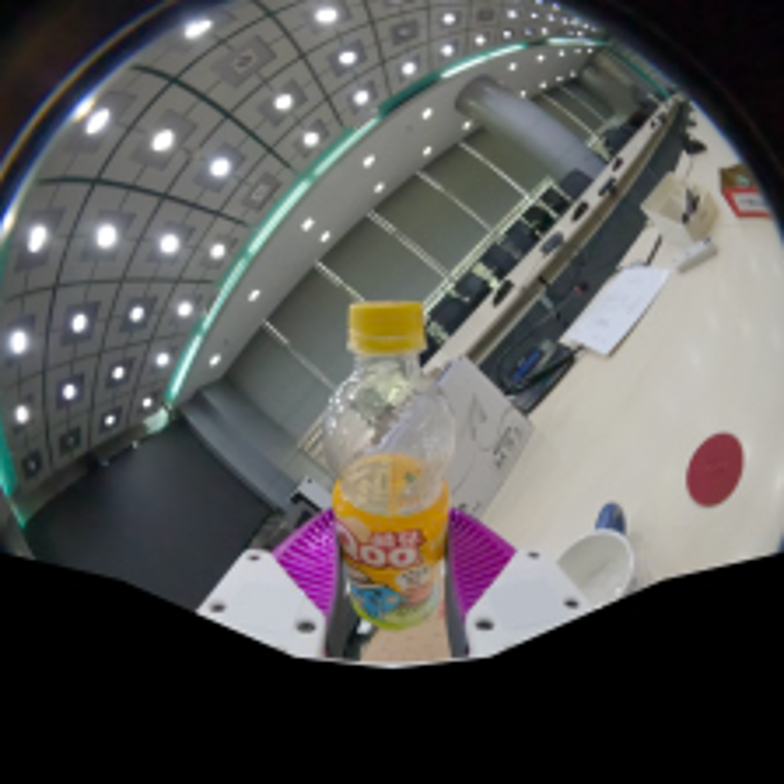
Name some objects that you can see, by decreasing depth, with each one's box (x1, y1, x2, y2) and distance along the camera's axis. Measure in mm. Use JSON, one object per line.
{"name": "black office chair", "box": [455, 273, 490, 312], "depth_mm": 4782}
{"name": "black office chair", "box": [525, 206, 556, 234], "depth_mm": 4686}
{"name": "black office chair", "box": [508, 220, 539, 259], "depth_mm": 4600}
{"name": "black office chair", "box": [542, 189, 570, 217], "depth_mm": 4597}
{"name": "black office chair", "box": [480, 245, 518, 280], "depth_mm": 4572}
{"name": "black office chair", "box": [430, 294, 472, 336], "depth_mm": 4248}
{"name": "black office chair", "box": [560, 168, 592, 200], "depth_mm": 2402}
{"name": "white cardboard box", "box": [438, 357, 532, 518], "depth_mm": 539}
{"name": "white paper sheet", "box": [564, 266, 668, 357], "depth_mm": 519}
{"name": "white cup", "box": [556, 528, 634, 609], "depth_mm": 212}

